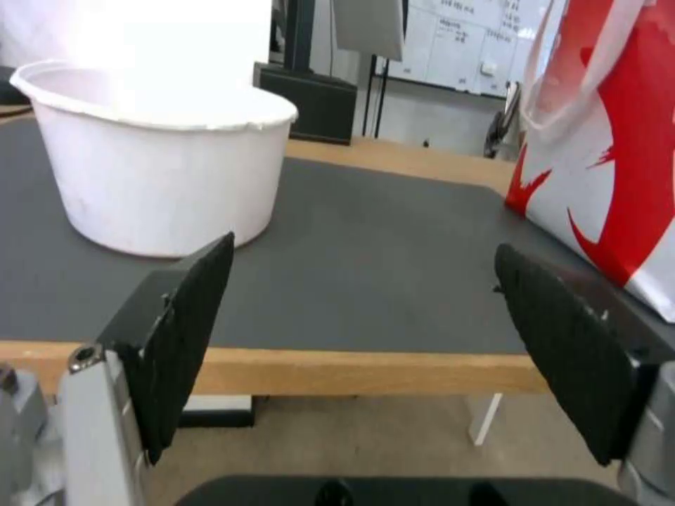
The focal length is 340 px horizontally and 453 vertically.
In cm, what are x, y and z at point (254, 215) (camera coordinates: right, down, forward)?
(-8.0, -2.8, 32.8)

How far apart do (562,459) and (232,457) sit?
125.6 centimetres

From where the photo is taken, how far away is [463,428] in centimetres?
136.5

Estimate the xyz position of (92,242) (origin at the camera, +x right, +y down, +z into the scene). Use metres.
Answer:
(-0.215, -0.008, 0.296)

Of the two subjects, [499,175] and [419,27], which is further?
[419,27]

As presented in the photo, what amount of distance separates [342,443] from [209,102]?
3.470 ft

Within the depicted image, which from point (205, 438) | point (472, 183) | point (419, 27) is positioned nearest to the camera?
point (472, 183)

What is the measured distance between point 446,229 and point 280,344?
290 millimetres

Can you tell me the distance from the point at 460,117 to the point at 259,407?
291.8cm

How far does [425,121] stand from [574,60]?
303.7 centimetres

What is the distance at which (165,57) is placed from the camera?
2.466 feet

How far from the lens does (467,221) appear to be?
49.3cm

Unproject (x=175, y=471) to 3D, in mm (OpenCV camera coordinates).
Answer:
(-508, 513, 1062)

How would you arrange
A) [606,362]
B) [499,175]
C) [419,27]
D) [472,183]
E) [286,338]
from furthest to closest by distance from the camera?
[419,27]
[499,175]
[472,183]
[286,338]
[606,362]

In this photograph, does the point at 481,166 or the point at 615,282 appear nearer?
the point at 615,282

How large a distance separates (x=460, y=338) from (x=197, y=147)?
0.783 feet

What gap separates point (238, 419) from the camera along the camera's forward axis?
1.201m

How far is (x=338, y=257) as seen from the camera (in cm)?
35.2

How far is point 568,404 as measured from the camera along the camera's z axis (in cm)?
9.5

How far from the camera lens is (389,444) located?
1.264 m

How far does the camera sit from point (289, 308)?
10.86 inches

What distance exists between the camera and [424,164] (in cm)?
73.2

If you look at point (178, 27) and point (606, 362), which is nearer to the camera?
point (606, 362)
